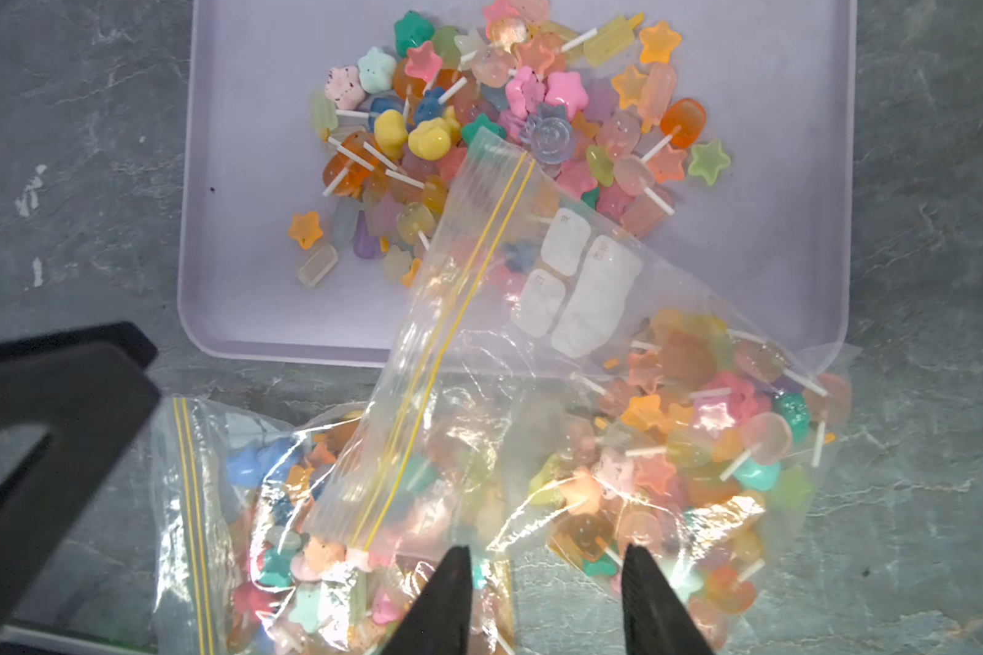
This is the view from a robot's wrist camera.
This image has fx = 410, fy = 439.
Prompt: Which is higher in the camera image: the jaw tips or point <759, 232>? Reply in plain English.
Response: Point <759, 232> is higher in the camera image.

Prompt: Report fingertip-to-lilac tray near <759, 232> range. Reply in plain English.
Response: Looks like 8.0 inches.

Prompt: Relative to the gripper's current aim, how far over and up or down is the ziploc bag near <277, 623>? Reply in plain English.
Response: Needs 6.0 inches to the left and 6.0 inches down to point at the ziploc bag near <277, 623>.

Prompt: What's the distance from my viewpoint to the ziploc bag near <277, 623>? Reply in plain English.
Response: It's roughly 9.3 inches from the lens.

